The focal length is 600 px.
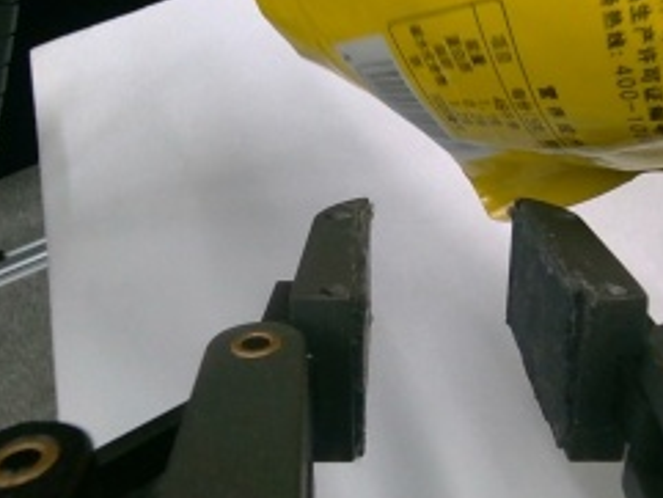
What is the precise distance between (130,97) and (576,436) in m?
0.28

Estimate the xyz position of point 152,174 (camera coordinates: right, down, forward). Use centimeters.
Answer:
(-7.4, -3.2, 26.0)

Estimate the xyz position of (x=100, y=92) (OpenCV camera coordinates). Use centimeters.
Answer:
(-11.4, -7.8, 30.7)

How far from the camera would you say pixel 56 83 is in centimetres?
32.0

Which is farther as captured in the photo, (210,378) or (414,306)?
(414,306)

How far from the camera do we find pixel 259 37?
1.011ft

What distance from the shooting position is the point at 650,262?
0.589ft

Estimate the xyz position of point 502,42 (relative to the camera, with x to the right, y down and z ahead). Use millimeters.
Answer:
(24, -30, 82)

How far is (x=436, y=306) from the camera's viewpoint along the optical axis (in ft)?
0.62

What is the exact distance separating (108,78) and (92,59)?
0.02 m

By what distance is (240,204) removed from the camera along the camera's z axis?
237 millimetres

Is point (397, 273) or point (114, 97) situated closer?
point (397, 273)

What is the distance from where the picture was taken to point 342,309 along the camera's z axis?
0.251ft

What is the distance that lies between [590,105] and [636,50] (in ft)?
0.03

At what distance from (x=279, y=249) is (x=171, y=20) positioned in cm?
18.6

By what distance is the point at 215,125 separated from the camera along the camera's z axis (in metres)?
0.27

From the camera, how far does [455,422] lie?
16.5 cm

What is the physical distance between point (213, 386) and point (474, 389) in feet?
0.39

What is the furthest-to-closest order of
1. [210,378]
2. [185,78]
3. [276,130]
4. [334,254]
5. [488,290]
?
[185,78]
[276,130]
[488,290]
[334,254]
[210,378]

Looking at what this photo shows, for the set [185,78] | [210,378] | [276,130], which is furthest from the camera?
[185,78]

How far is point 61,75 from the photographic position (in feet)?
1.06

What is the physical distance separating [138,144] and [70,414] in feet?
0.41

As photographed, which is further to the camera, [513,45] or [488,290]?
[488,290]
